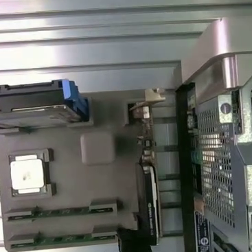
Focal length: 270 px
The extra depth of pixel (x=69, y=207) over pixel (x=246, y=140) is 13.2 centimeters.
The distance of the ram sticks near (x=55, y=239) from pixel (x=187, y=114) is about 24.3 centimeters.
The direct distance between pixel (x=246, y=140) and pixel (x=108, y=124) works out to 19.1 centimeters.
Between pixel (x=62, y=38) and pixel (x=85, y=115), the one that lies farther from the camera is pixel (x=62, y=38).
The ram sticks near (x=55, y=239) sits 35.4 centimeters from the camera.
